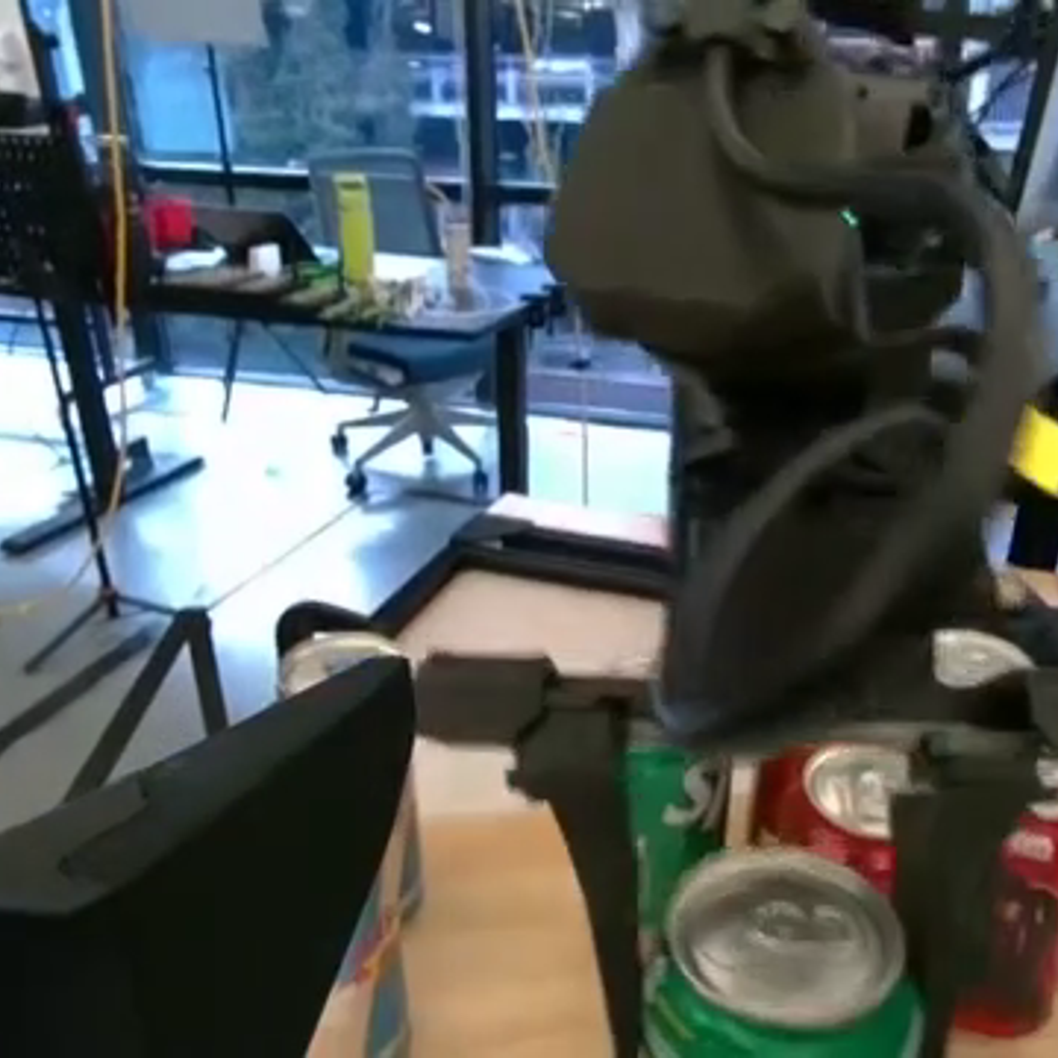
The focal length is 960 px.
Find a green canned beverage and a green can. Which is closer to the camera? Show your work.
Green canned beverage: pixel (777, 983), depth ≈ 20.9 cm
Green can: pixel (674, 780), depth ≈ 39.4 cm
Compare the depths: 20.9 < 39.4
Answer: green canned beverage
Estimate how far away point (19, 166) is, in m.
2.084
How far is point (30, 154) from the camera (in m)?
2.072
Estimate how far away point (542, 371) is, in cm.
338.2
